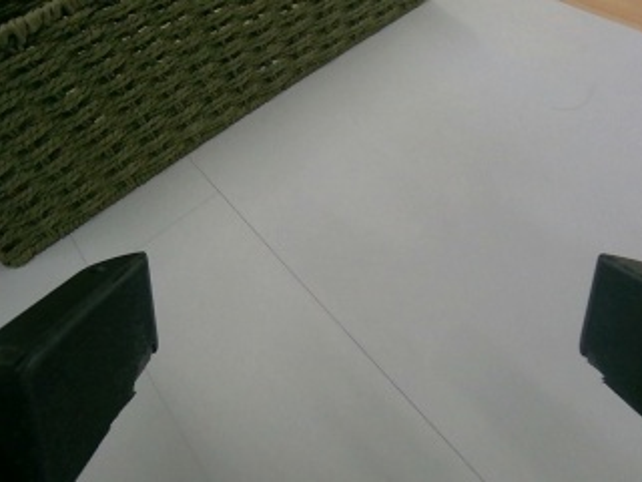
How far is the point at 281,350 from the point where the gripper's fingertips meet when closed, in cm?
12.4

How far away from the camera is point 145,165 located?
0.942 ft

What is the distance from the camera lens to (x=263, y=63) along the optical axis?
0.977 feet

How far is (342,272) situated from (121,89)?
0.162 meters

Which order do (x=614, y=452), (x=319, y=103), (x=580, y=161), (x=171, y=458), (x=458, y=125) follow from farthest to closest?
(x=319, y=103) → (x=458, y=125) → (x=580, y=161) → (x=171, y=458) → (x=614, y=452)

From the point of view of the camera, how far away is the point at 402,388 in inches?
8.01

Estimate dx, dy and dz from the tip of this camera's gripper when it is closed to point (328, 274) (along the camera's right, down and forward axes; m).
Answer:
(-0.006, 0.012, 0.128)

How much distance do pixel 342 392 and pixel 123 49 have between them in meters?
0.212

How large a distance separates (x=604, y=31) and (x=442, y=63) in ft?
0.390

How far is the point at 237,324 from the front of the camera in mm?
233

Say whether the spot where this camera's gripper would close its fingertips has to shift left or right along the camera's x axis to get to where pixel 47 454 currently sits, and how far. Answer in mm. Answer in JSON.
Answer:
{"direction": "left", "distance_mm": 48}

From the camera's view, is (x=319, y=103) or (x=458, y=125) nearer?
(x=458, y=125)

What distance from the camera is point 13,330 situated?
0.208 feet

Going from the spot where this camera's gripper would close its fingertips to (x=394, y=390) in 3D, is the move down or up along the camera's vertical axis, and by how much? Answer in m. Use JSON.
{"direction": "down", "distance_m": 0.064}

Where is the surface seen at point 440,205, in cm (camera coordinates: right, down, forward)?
(6.9, -2.0, 25.2)

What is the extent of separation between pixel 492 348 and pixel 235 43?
9.15 inches

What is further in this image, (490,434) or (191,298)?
(191,298)

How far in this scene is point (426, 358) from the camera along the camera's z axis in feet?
0.685

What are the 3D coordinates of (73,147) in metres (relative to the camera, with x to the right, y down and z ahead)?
(-0.143, -0.054, 0.251)

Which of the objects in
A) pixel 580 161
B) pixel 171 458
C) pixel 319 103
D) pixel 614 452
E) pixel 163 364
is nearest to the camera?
pixel 614 452

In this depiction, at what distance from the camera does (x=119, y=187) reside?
28.6 cm

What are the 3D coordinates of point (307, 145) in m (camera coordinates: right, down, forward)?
(-0.009, -0.064, 0.292)

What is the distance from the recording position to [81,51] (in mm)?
223

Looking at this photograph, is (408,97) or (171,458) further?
(408,97)

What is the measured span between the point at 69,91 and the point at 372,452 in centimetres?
23.7

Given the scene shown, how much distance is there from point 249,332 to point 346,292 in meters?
0.055

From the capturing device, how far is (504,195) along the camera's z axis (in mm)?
249
